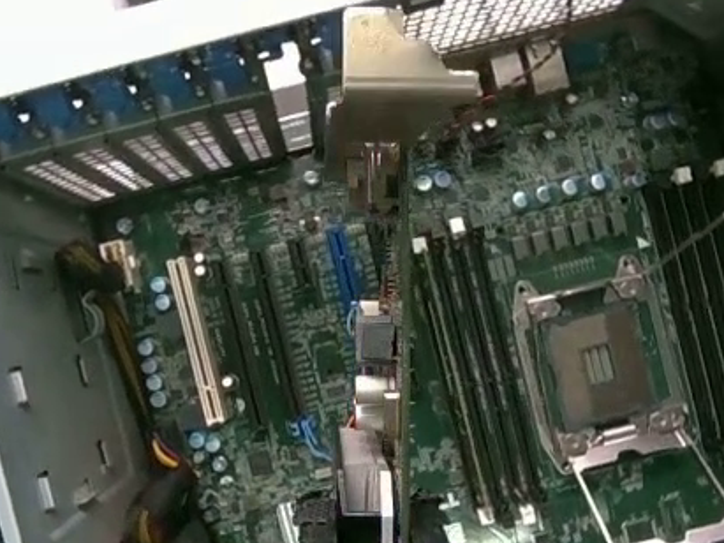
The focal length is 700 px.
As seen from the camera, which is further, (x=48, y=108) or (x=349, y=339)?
(x=349, y=339)

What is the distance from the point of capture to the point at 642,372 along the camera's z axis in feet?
1.18

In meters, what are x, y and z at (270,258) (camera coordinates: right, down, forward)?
(-0.048, -0.006, 0.361)

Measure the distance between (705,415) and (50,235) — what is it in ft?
1.09

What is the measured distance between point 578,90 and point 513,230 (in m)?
0.08

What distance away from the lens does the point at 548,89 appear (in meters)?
0.34

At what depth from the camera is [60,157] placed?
265 mm

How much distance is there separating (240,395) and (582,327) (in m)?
0.18

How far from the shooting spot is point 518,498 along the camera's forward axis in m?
0.35

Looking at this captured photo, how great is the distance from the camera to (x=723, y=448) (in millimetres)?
345

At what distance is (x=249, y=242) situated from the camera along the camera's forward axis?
0.36 m

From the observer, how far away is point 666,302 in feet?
1.20

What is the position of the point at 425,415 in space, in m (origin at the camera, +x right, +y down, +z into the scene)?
(0.033, 0.075, 0.358)

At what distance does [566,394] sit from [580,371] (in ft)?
0.05

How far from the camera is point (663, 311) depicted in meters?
0.36

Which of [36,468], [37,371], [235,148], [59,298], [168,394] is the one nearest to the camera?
[36,468]

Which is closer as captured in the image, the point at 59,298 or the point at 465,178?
the point at 59,298

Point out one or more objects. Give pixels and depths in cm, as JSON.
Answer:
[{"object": "gpu", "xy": [374, 395], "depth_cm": 15.1}, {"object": "open CPU socket", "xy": [606, 362], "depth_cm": 36.2}]
